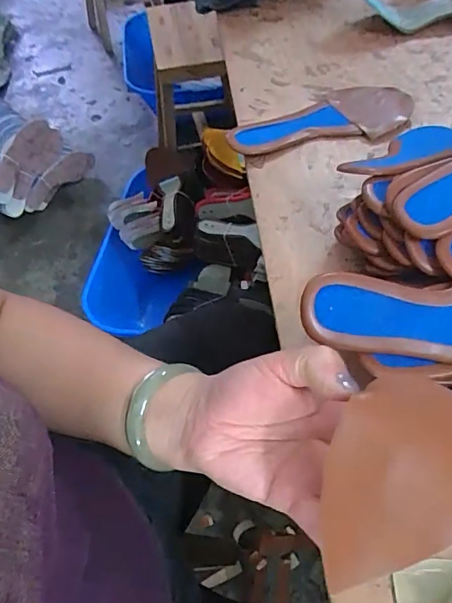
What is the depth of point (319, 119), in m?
0.558
